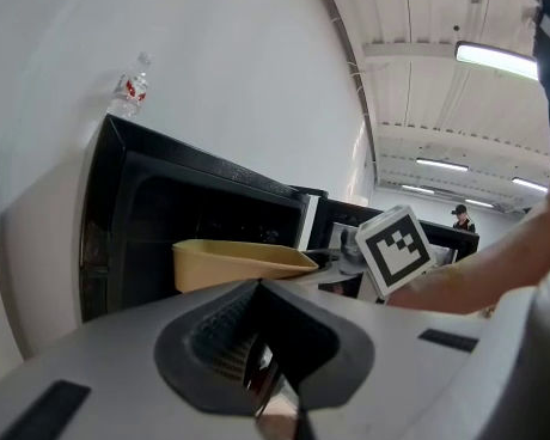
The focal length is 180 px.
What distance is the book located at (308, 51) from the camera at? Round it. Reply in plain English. No book in view, so I can't say.
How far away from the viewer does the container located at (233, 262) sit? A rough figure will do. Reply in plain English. It's roughly 179 mm from the lens.
